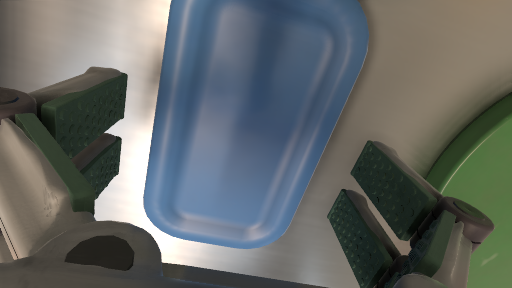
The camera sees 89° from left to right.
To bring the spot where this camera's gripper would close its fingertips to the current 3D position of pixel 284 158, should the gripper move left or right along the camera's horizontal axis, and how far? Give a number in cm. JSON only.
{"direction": "right", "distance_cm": 2.4}

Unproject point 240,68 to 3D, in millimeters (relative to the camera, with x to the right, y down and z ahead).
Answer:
(-8, -38, 134)

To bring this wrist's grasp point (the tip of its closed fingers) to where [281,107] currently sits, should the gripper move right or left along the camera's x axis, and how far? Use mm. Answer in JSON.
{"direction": "right", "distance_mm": 20}

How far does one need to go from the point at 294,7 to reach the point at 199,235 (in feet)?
0.48

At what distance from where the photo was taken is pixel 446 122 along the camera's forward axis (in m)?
0.17

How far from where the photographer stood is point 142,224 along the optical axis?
0.627 ft

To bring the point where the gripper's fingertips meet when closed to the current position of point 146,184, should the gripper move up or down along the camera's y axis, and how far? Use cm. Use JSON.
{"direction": "down", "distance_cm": 1.8}

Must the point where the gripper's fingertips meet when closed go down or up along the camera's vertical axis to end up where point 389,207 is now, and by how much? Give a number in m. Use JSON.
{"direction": "down", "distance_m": 0.019}

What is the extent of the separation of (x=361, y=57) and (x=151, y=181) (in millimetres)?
134

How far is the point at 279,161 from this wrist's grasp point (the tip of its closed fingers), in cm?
3.7

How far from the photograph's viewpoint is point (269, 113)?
0.477ft

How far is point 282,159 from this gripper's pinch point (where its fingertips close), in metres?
0.04

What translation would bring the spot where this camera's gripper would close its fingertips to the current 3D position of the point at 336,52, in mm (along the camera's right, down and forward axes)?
(47, -52, 3)

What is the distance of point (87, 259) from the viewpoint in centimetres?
3.4

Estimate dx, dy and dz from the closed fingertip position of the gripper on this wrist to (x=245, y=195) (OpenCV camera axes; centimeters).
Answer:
(0.0, 2.7, 4.0)

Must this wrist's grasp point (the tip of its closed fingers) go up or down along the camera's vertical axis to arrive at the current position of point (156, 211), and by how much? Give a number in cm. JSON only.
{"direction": "down", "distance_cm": 3.7}

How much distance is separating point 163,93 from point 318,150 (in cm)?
9.1

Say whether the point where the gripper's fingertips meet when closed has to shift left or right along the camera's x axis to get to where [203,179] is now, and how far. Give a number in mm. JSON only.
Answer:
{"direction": "left", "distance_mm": 26}

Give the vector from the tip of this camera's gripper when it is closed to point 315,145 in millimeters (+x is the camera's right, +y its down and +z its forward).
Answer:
(41, -5, 23)

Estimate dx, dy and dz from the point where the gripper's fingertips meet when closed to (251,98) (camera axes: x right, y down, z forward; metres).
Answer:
(0.004, -0.030, 0.012)
